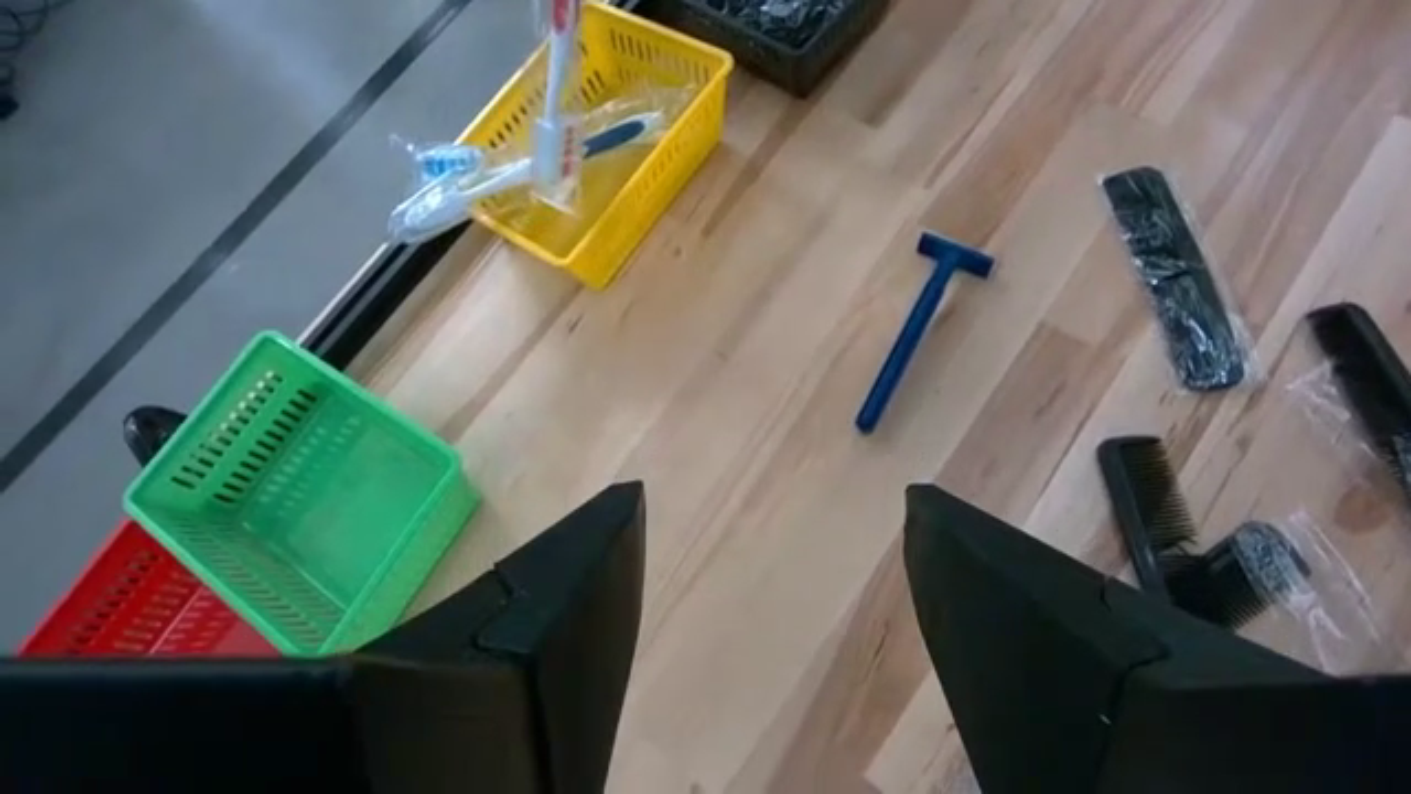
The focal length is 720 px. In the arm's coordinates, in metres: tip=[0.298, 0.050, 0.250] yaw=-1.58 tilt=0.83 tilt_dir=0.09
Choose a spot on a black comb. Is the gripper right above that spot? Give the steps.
Black comb: pixel (1138, 475)
Where the gripper would land: (794, 685)
Gap right in the picture ≈ 0.160 m
Gap up in the picture ≈ 0.084 m
Picture right, in the arm's axes = (cos(yaw), sin(yaw)) = (cos(-1.58), sin(-1.58)) = (-0.009, -1.000)
Picture up, in the arm's axes = (-sin(yaw), cos(yaw)) = (1.000, -0.009)
Move = gap right * picture right + gap up * picture up = 0.160 * (-0.009, -1.000) + 0.084 * (1.000, -0.009) = (0.083, -0.161) m
New position = tip + move = (0.298, 0.050) + (0.083, -0.161) = (0.381, -0.111) m
Distance to move = sqrt(0.083^2 + (-0.161)^2) = 0.181 m
Lined up (within 0.02 m)? 0.181 >= 0.02, so no
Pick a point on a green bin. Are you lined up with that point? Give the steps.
Green bin: pixel (300, 495)
Where the gripper would land: (794, 685)
Gap right in the picture ≈ -0.272 m
Gap up in the picture ≈ 0.104 m
Picture right, in the arm's axes = (cos(yaw), sin(yaw)) = (cos(-1.58), sin(-1.58)) = (-0.009, -1.000)
Picture up, in the arm's axes = (-sin(yaw), cos(yaw)) = (1.000, -0.009)
Move = gap right * picture right + gap up * picture up = -0.272 * (-0.009, -1.000) + 0.104 * (1.000, -0.009) = (0.106, 0.271) m
New position = tip + move = (0.298, 0.050) + (0.106, 0.271) = (0.404, 0.321) m
Distance to move = sqrt(0.106^2 + 0.271^2) = 0.291 m
Lined up (within 0.02 m)? 0.291 >= 0.02, so no
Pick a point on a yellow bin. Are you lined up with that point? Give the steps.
Yellow bin: pixel (640, 54)
Where the gripper would land: (794, 685)
Gap right in the picture ≈ -0.073 m
Gap up in the picture ≈ 0.348 m
Picture right, in the arm's axes = (cos(yaw), sin(yaw)) = (cos(-1.58), sin(-1.58)) = (-0.009, -1.000)
Picture up, in the arm's axes = (-sin(yaw), cos(yaw)) = (1.000, -0.009)
Move = gap right * picture right + gap up * picture up = -0.073 * (-0.009, -1.000) + 0.348 * (1.000, -0.009) = (0.349, 0.070) m
New position = tip + move = (0.298, 0.050) + (0.349, 0.070) = (0.647, 0.120) m
Distance to move = sqrt(0.349^2 + 0.070^2) = 0.356 m
Lined up (within 0.02 m)? 0.356 >= 0.02, so no
